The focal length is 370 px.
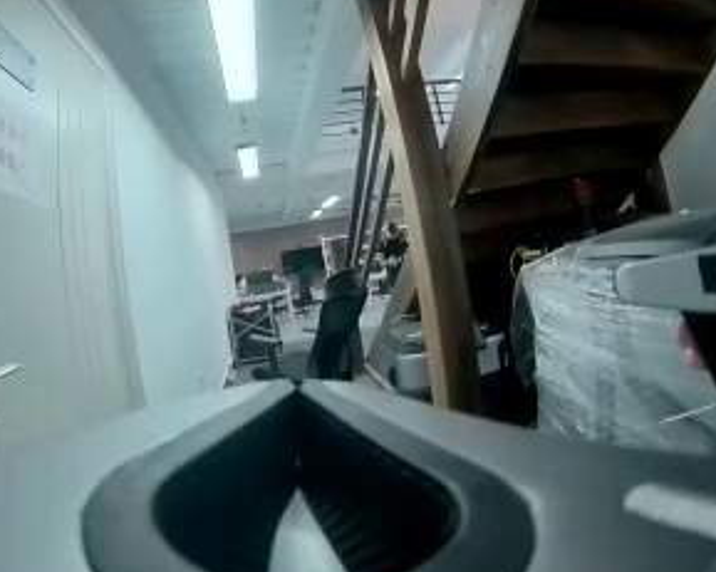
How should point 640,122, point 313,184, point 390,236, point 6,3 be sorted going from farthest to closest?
point 313,184
point 390,236
point 640,122
point 6,3

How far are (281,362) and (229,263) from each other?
1968 mm

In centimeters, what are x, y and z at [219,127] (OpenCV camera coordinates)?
(-121.9, -139.3, 294.9)

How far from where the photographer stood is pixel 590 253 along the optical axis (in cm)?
78.5

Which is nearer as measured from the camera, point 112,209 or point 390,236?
point 112,209

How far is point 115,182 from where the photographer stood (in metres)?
1.18

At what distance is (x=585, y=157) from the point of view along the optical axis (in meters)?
1.44

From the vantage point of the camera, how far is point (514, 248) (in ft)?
5.46

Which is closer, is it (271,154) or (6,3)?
(6,3)

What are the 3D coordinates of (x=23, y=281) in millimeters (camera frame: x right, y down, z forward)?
(-749, 22, 656)

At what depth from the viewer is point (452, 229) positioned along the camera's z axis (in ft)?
4.42

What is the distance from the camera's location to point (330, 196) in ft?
12.49

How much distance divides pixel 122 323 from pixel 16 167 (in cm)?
69.3

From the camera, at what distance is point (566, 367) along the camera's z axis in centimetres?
90.3

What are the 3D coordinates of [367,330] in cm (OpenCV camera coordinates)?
(8.6, 37.9, 321.8)

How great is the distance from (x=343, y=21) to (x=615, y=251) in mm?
1599

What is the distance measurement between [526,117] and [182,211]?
7.045ft

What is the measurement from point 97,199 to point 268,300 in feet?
9.18

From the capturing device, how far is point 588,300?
0.80 meters

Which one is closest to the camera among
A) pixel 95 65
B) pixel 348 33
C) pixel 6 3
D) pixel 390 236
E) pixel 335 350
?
pixel 6 3

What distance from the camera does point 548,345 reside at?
0.95m

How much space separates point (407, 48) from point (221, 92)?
175.2 cm

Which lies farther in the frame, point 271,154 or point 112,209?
point 271,154
